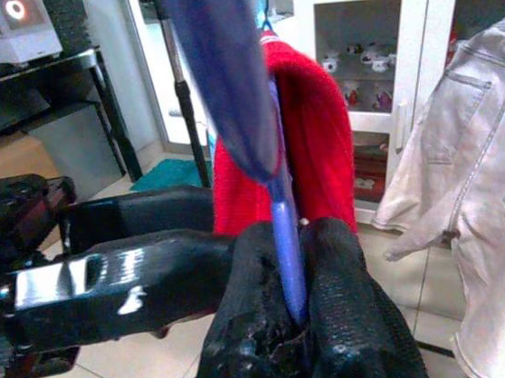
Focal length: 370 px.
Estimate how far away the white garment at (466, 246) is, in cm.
50.8
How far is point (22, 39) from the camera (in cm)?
117.6
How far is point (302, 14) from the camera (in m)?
0.987
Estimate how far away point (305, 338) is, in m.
0.064
